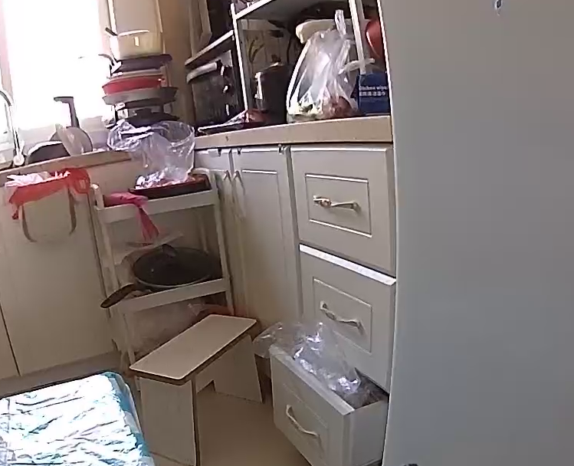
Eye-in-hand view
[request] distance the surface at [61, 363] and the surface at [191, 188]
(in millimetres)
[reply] 772
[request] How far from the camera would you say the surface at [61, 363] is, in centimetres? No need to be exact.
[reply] 146
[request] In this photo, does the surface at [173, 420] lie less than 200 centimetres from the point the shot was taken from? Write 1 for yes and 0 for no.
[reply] 1
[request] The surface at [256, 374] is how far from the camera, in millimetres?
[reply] 1317
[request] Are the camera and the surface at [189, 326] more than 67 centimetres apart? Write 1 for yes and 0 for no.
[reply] 1
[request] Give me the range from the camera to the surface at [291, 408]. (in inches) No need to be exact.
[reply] 39
